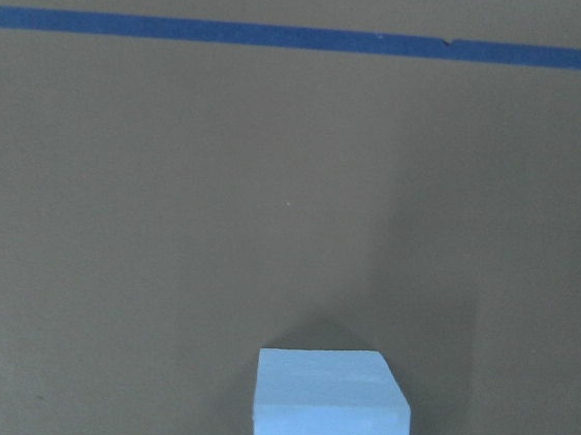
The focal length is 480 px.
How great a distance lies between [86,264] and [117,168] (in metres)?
0.04

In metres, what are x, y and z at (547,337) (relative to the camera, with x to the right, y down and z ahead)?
(0.117, 0.055, 0.218)

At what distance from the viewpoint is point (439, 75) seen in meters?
0.22

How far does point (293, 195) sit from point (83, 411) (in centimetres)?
13.4

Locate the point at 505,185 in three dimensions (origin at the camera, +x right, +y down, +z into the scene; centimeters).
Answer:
(9.8, -1.5, 21.8)

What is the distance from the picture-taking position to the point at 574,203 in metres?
0.22

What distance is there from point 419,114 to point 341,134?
0.04m

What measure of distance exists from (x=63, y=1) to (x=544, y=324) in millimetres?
261

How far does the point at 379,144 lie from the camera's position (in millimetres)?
214

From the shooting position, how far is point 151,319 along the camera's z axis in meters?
0.21

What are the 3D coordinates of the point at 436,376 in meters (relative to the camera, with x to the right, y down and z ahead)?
(0.066, 0.072, 0.217)

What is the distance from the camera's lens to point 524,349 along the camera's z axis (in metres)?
0.22

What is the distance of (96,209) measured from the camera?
209 mm

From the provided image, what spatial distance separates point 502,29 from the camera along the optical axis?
219mm

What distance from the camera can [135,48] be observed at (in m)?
0.21

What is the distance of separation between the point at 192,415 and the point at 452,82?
0.622 feet

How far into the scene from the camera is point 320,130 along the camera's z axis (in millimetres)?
213

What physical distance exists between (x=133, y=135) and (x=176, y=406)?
12.1 cm
